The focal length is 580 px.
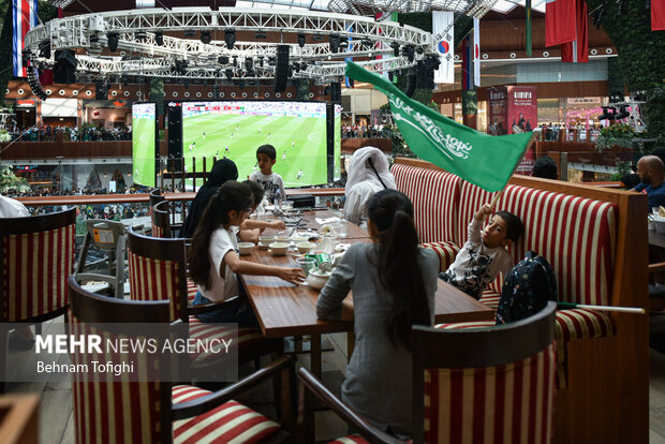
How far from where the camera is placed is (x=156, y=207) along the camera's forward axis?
3.83 m

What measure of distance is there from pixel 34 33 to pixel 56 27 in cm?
158

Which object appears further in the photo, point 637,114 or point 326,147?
point 637,114

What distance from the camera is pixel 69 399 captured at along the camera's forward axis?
316cm

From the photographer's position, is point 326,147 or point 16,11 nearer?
point 326,147

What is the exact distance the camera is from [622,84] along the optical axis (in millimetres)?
23516

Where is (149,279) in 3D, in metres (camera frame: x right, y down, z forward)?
(-0.81, 0.25, 2.54)

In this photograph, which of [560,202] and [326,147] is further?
[326,147]

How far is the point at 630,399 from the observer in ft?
8.97

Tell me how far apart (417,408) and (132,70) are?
72.1 feet

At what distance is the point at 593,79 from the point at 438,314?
25.3 m

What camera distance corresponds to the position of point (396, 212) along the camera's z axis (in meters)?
1.79

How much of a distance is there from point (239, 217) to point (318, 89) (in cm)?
2789

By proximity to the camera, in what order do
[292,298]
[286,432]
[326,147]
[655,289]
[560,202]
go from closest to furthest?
[286,432] → [292,298] → [560,202] → [655,289] → [326,147]

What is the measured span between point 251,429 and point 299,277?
34.9 inches

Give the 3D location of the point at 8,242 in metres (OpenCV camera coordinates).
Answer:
(-1.82, 0.12, 3.24)

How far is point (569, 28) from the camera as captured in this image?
469 inches

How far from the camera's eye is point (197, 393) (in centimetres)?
200

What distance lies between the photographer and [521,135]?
2330mm

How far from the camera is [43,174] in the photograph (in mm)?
14523

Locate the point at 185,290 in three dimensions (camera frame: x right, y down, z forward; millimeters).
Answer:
(-635, 293, 2480)

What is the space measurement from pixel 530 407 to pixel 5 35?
63.4 ft

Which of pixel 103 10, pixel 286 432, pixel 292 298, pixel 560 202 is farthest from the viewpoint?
pixel 103 10
